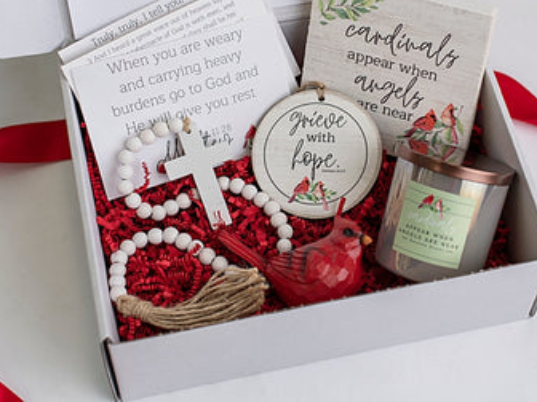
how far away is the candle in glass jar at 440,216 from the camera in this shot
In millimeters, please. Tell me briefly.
Depth: 918 mm.

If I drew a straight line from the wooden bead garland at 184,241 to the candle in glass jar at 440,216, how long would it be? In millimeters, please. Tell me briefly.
Estimated: 181 mm.

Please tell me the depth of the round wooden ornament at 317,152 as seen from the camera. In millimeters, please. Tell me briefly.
I'd say 1001 mm.

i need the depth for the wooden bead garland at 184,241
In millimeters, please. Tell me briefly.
Maybe 969 mm.

